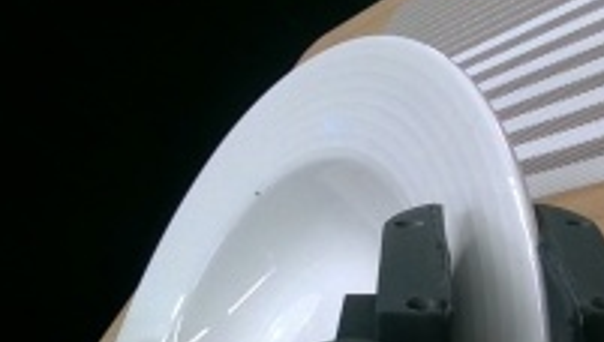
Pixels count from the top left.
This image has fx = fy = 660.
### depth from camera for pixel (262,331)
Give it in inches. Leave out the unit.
8.5

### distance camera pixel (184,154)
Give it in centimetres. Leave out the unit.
135.8

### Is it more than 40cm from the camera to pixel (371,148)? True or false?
False

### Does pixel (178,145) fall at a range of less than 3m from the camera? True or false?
True

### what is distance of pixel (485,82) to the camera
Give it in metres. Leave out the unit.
0.356

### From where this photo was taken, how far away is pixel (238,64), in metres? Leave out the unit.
1.432

